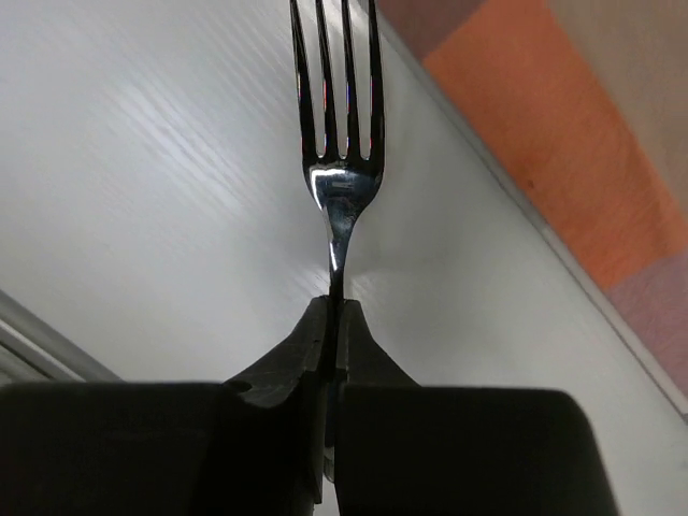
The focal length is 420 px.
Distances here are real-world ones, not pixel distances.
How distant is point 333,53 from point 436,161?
50 mm

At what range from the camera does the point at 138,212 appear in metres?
0.161

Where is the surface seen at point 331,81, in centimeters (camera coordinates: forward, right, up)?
(13.5, -0.7, 5.6)

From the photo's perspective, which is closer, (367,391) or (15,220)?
(367,391)

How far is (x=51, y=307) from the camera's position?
181 millimetres

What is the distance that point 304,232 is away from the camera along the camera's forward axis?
162 mm

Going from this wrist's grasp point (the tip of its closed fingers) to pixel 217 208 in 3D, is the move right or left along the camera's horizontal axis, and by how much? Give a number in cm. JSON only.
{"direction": "left", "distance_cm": 4.5}

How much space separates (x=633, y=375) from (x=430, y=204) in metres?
0.121

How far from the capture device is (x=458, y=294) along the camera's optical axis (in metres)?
0.169

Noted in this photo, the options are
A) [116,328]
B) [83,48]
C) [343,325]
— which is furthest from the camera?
[116,328]

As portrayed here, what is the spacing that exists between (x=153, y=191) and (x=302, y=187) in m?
0.057

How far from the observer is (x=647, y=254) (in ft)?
0.484

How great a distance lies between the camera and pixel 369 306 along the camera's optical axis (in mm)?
173

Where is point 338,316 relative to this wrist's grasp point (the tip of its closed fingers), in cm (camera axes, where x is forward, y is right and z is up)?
(-2.4, 0.1, 0.1)

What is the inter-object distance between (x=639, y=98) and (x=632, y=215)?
38mm

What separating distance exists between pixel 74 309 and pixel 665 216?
0.233 meters

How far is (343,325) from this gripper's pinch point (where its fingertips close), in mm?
33

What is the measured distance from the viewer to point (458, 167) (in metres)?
0.148

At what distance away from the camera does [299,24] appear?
0.130 meters

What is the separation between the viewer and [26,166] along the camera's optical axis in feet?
0.511

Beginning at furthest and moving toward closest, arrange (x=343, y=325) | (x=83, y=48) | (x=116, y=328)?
(x=116, y=328) → (x=83, y=48) → (x=343, y=325)

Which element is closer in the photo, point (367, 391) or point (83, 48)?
point (367, 391)

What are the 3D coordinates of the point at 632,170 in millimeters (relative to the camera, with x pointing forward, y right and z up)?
(135, 90, 27)

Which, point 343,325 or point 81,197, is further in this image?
point 81,197

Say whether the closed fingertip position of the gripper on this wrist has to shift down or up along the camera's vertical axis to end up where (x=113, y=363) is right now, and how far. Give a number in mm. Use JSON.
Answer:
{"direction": "down", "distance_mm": 31}

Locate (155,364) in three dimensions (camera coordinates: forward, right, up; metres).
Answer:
(0.191, -0.090, -0.050)
